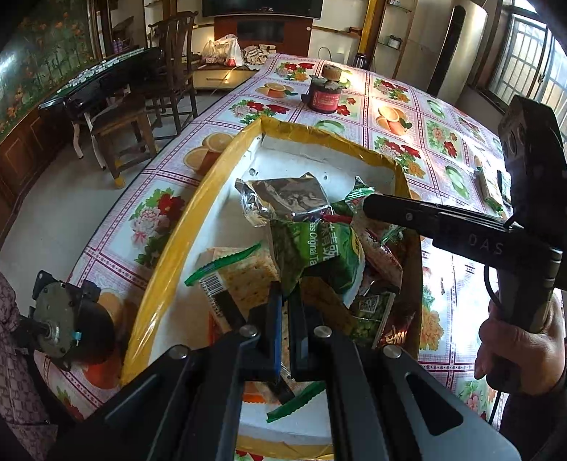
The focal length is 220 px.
Query: How far is the spot at 383,177 from me, looking through this camera? No need to be exact.
Result: Approximately 25 cm
Query: Could you check which is nearer to the camera, the spot at 403,161 or the spot at 456,221?
Result: The spot at 456,221
Query: Depth of the spot at 317,53 from the viewer? No need to be exact.
Result: Approximately 174 cm
Query: From the camera's viewpoint, is the spot at 281,232 closer in than the spot at 163,199? True or false?
Result: True
